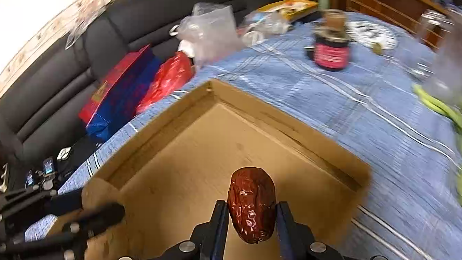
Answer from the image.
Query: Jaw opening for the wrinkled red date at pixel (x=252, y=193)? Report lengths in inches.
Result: 1 inch
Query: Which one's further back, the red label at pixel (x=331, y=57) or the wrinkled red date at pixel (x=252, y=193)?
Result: the red label
